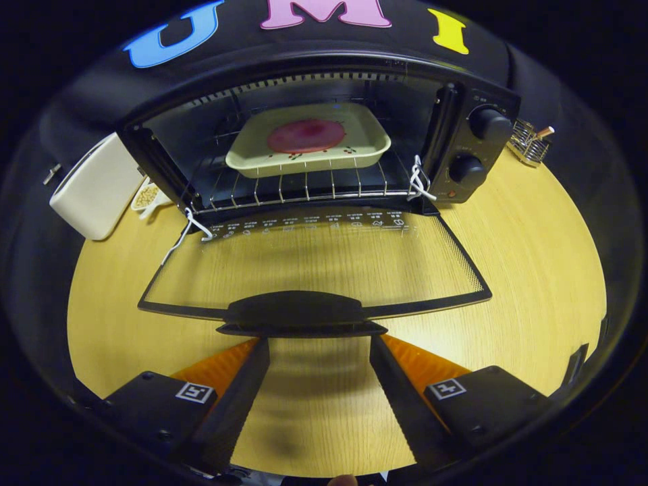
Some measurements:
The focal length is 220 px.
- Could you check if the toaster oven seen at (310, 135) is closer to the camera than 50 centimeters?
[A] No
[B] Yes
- B
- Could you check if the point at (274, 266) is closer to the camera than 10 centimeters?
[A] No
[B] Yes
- A
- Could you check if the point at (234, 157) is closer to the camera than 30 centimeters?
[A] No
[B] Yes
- B
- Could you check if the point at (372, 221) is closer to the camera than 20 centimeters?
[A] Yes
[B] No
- B
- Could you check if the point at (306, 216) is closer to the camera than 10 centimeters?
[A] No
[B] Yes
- A
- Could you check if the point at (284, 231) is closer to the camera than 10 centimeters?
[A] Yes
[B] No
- B
